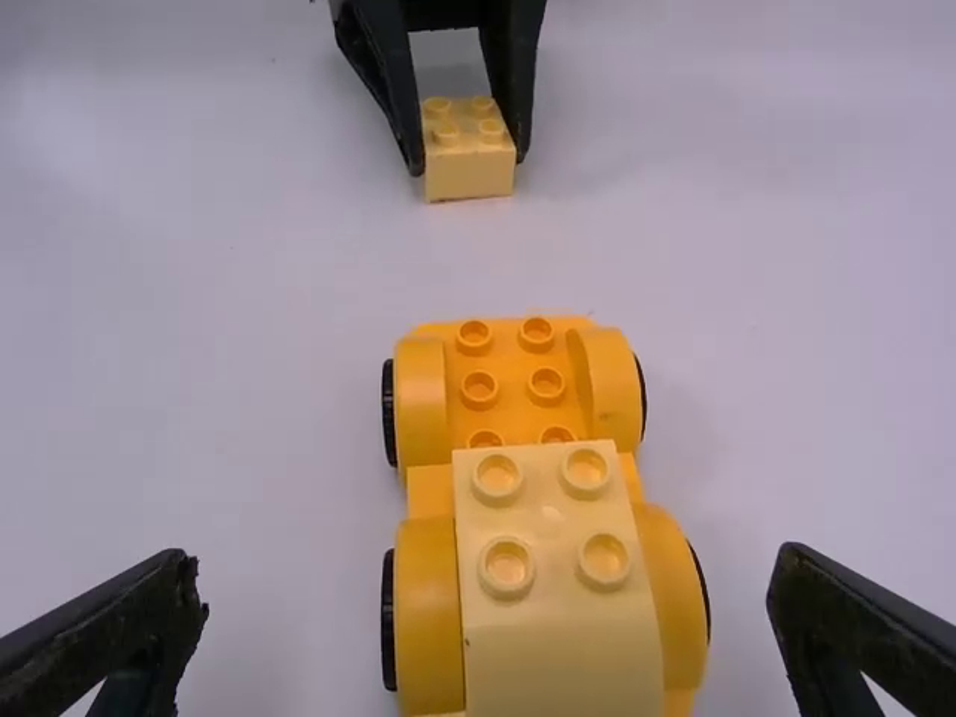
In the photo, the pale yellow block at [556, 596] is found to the right of the gripper.
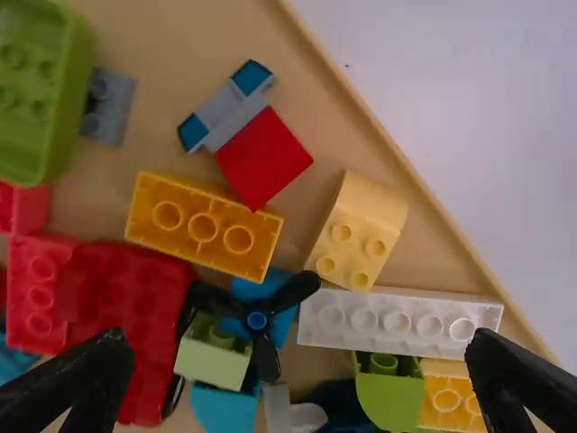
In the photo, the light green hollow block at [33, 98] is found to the left of the gripper.
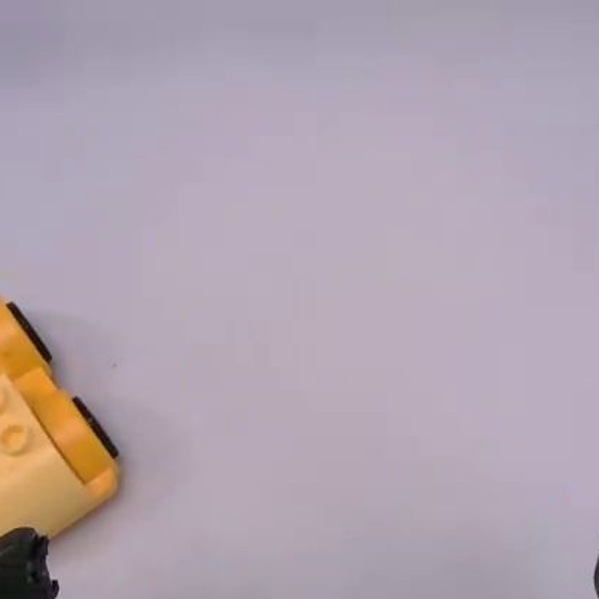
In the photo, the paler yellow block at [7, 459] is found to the left of the gripper.
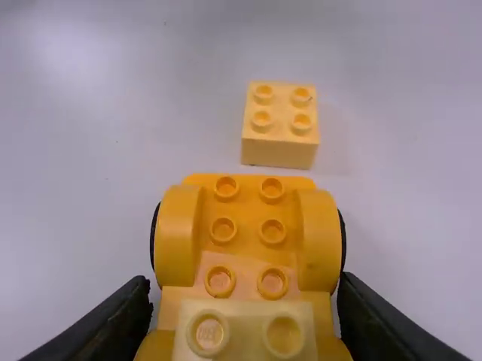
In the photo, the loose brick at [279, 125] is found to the right of the gripper.
